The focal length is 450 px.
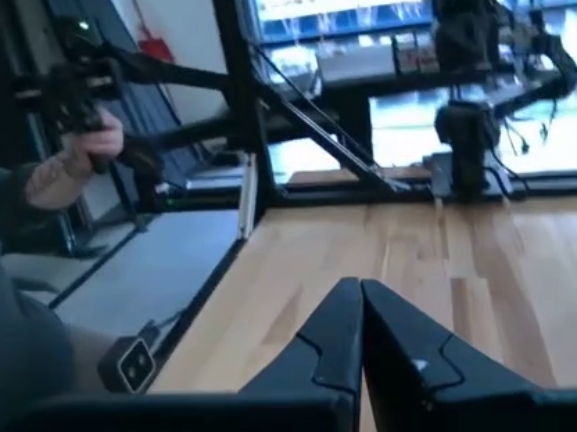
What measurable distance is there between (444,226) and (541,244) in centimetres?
13.8

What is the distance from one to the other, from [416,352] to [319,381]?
17mm

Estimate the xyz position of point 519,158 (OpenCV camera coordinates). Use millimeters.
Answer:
(411, -103, 767)

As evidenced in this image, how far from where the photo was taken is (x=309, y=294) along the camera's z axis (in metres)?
0.580

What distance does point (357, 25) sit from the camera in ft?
10.959

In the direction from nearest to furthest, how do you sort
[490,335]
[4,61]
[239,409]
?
[239,409]
[490,335]
[4,61]

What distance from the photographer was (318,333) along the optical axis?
75 millimetres

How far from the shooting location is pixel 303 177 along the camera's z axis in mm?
915

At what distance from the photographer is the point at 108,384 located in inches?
17.77

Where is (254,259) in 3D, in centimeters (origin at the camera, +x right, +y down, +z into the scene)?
(-5.0, 6.6, 68.7)

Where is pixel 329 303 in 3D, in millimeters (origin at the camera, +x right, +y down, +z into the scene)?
(8, 17, 89)

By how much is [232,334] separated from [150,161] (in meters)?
0.467

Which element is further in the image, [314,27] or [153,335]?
[314,27]

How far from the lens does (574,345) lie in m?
0.421

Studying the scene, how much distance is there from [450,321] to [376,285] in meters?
0.429

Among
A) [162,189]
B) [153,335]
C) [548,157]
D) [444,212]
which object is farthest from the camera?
[162,189]

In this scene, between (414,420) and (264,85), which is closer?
(414,420)

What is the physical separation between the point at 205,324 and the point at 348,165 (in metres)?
0.358

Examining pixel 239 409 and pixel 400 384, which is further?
pixel 400 384

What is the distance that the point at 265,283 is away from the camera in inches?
24.52

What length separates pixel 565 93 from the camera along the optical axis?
2.499 ft

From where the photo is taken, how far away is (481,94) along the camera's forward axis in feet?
2.253

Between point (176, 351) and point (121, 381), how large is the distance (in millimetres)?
88
